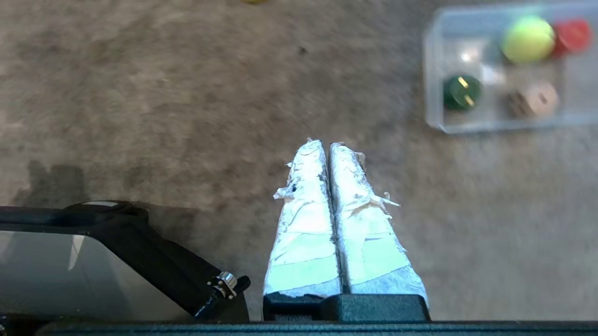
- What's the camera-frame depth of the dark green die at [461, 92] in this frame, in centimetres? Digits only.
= 47.6
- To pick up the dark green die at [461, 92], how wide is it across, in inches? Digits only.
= 2.3
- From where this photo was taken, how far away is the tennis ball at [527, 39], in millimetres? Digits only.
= 467
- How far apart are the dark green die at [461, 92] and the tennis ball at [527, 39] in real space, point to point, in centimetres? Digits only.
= 12.9
